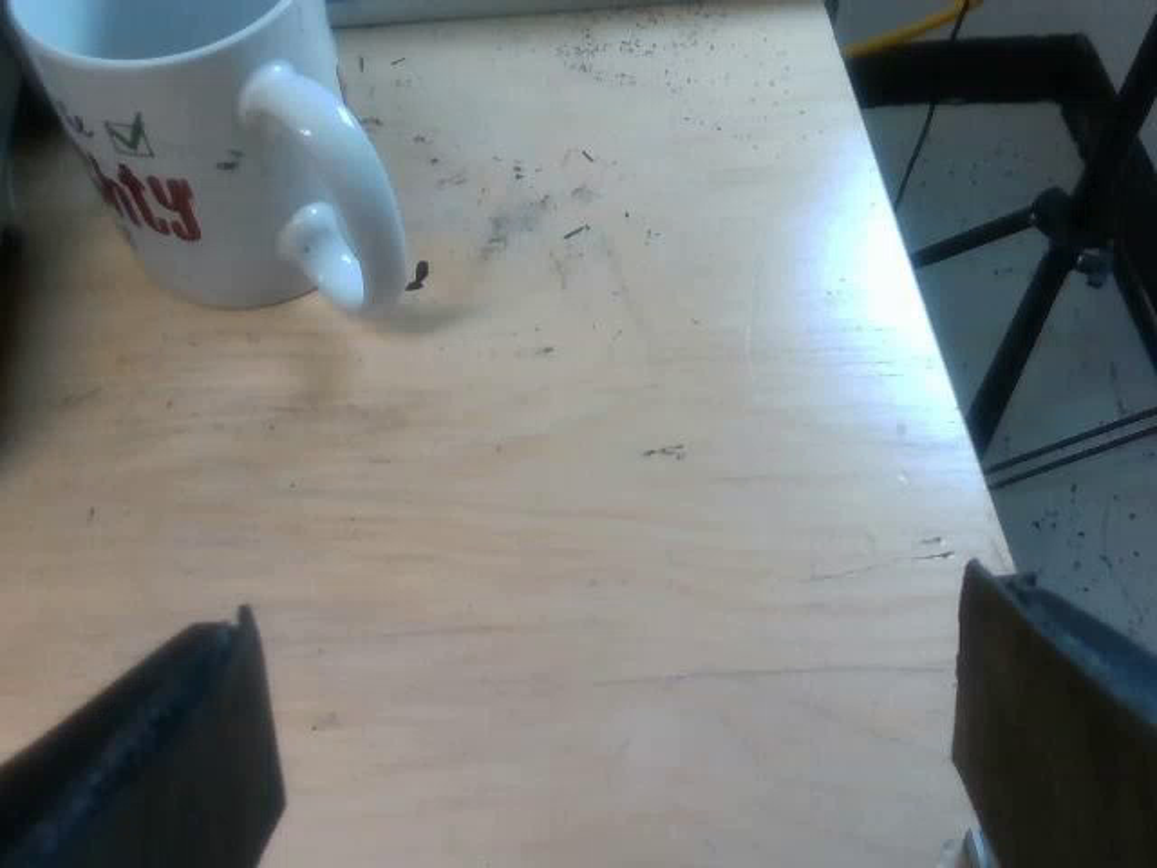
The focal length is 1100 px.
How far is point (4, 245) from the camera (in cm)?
37.1
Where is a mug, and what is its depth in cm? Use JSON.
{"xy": [163, 163], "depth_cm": 30.1}
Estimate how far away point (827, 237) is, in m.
0.369
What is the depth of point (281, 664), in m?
0.289
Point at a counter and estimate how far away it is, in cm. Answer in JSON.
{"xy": [635, 451], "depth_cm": 32.4}
